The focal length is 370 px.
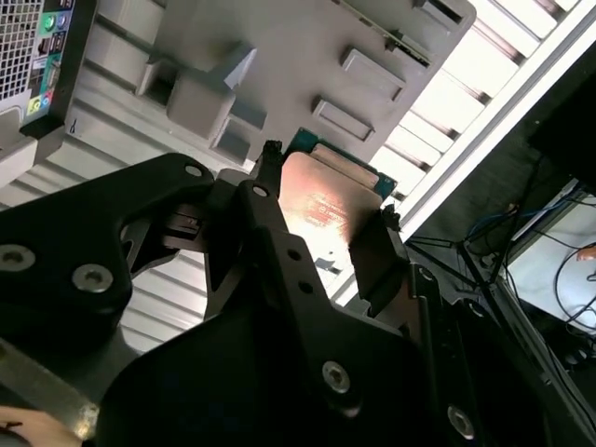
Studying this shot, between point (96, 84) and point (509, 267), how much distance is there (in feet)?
4.702

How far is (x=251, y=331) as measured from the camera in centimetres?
7.3

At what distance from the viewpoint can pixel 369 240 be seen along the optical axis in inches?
5.76

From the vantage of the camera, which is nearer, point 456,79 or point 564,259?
point 456,79

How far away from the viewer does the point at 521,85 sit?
12.82 inches

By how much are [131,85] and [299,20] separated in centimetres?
16.2

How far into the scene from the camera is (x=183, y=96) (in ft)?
0.637

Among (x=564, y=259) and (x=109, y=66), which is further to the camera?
(x=564, y=259)

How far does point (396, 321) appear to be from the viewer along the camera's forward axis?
0.340 feet

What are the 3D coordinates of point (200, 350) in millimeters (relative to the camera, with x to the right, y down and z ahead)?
(-17, 22, 64)

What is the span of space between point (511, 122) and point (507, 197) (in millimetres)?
1161

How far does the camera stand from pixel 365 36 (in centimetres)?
30.2

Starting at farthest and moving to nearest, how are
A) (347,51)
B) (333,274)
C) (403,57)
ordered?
1. (333,274)
2. (347,51)
3. (403,57)

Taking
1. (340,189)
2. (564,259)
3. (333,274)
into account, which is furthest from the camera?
(564,259)

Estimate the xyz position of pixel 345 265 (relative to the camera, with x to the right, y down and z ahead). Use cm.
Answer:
(5.9, 5.2, 43.9)

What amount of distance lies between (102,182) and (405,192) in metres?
0.341

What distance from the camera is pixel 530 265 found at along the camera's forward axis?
4.410 ft

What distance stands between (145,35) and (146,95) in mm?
59

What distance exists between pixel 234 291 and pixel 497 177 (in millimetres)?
1436

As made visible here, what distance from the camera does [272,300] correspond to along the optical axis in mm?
75

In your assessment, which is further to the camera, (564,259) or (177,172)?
(564,259)

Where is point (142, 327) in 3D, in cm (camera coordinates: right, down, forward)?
(-21.3, 14.7, 51.1)

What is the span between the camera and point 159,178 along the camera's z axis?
96 millimetres
